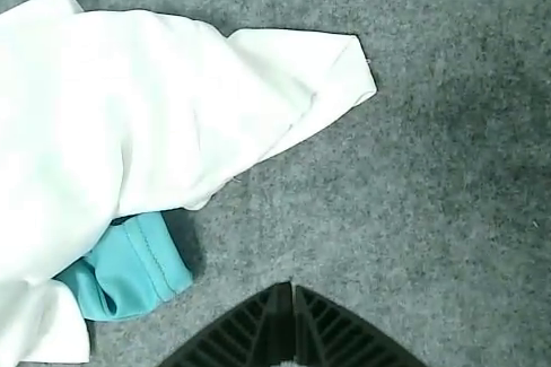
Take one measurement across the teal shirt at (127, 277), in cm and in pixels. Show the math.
True span ≈ 4.2 cm
Opposite edges: (102, 236), (148, 312)
Apparent span = √((148 − 102)² + (312 − 236)²) = 89 px
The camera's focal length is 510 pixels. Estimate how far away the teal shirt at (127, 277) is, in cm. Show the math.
Depth = focal length × true span ÷ apparent span = 510 × 4.2 ÷ 89 = 24.1 cm
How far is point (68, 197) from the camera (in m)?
0.22
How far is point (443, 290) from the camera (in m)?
0.25
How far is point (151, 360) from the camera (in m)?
0.26
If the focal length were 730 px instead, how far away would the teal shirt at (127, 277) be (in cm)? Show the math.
Depth = focal length × true span ÷ apparent span = 730 × 4.2 ÷ 89 = 34.4 cm
